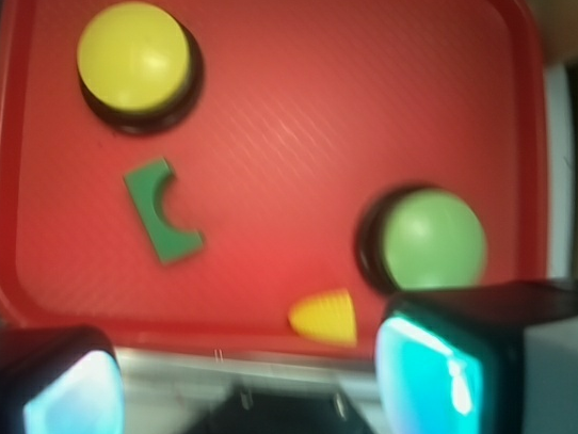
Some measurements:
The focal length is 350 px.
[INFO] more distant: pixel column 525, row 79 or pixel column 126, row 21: pixel column 525, row 79
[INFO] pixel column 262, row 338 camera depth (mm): 233
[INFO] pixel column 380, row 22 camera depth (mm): 270
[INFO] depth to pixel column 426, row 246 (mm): 228
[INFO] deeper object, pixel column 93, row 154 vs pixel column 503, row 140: pixel column 503, row 140
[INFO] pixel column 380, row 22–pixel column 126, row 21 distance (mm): 185
